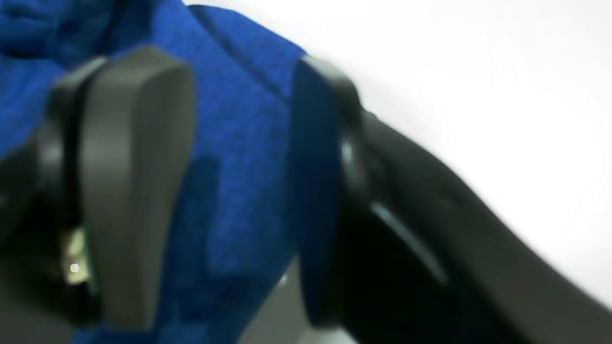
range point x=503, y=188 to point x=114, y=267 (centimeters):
15.0
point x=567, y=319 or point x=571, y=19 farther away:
point x=571, y=19
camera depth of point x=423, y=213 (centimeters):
8.0
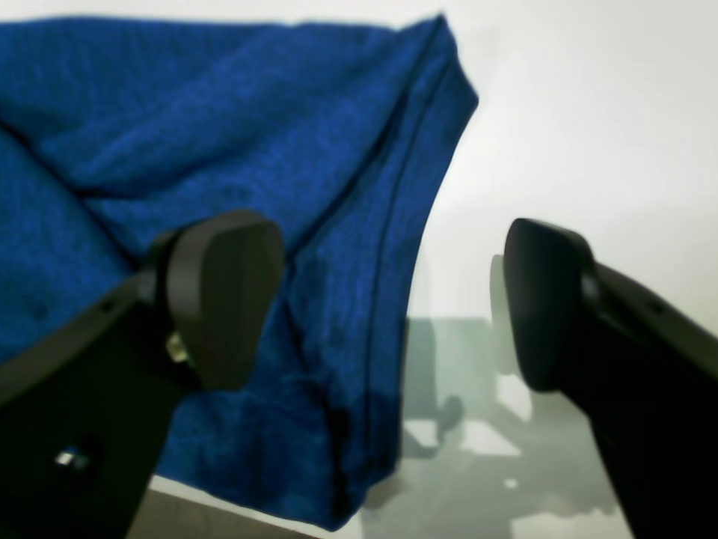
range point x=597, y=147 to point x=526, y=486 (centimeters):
14.7
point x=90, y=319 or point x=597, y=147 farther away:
point x=597, y=147
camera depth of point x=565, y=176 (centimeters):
15.5
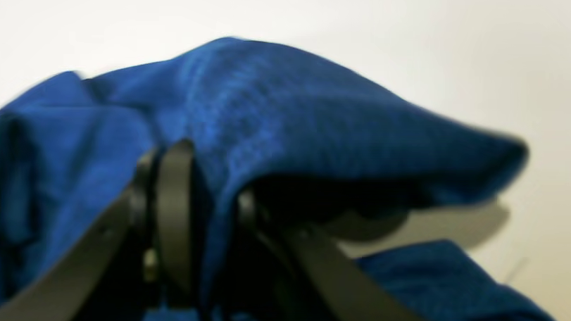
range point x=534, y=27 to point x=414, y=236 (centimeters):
9.5
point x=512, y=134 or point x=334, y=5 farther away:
point x=334, y=5
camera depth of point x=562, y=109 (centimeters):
16.4
